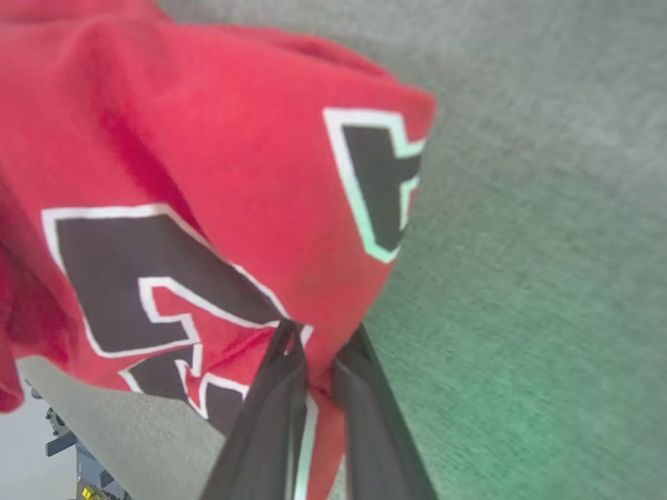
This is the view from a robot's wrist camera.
Need depth of the spot at <474, 290> from the camera. Answer: 10.3 centimetres.
If I'm looking through this camera, how far away is the spot at <463, 310>? Answer: 10.6 centimetres.
Checking: how far is the spot at <490, 452> from my camera right now? Answer: 10.9 centimetres.
